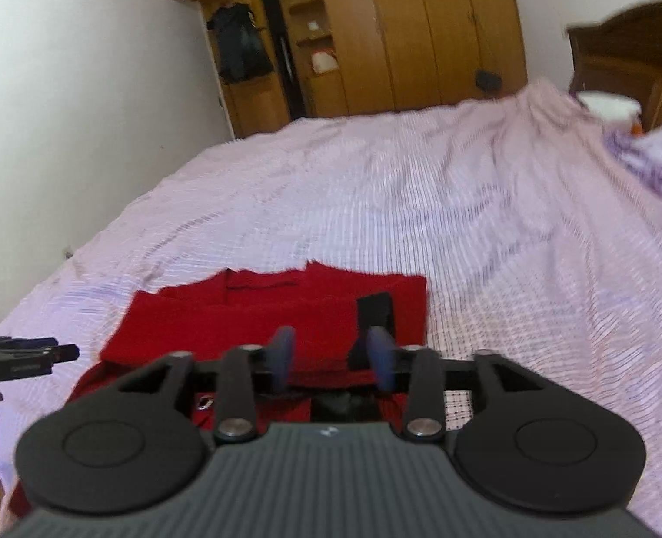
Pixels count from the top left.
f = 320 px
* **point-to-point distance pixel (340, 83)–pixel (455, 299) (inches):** 101.9
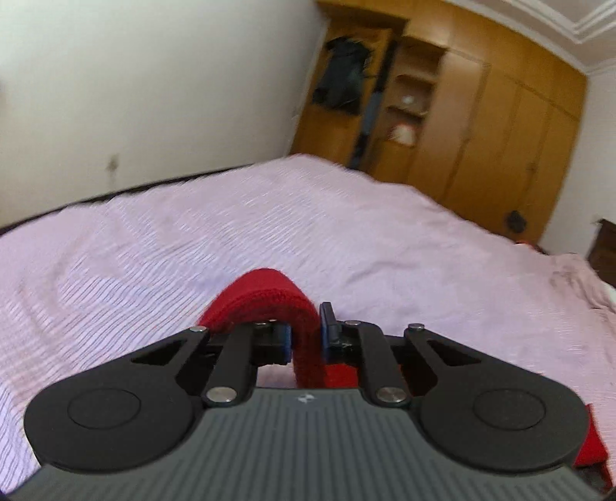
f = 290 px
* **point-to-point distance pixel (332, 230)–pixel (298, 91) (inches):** 108.6
